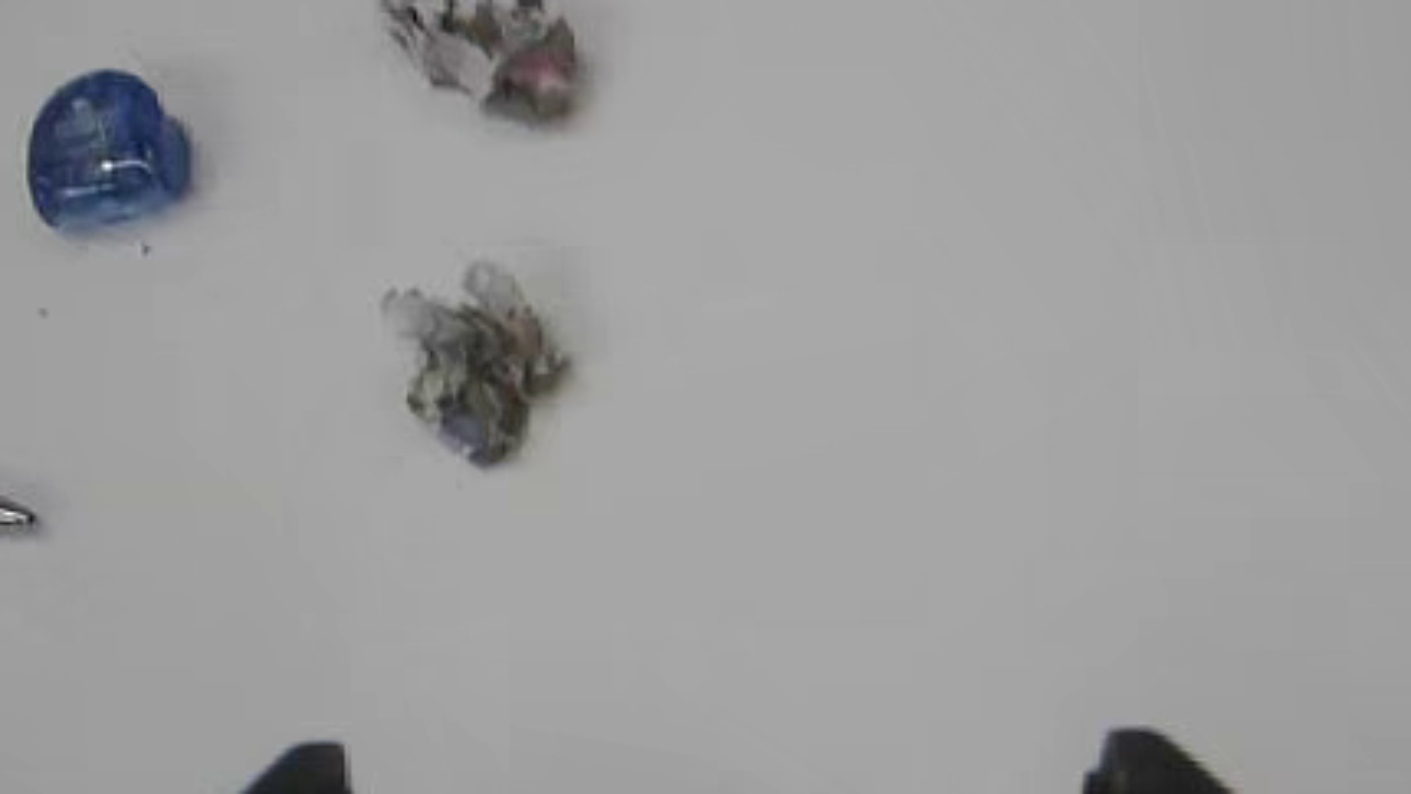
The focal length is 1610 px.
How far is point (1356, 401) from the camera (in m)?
0.34
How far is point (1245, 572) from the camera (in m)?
0.33
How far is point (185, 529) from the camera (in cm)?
37.6
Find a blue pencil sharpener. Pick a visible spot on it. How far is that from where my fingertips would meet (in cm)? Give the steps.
Where the fingertips would meet: at (709, 783), depth ≈ 12.1 cm
Blue pencil sharpener: at (109, 162), depth ≈ 40.6 cm
Ahead = object depth − fingertip depth = 40.6 − 12.1 = 28.5 cm
Right of the fingertips ≈ -15.3 cm
Down from the fingertips ≈ -9.7 cm
Distance = √(ahead² + right² + down²) = √(28.5² + (-15.3)² + (-9.7)²) = 33.8 cm
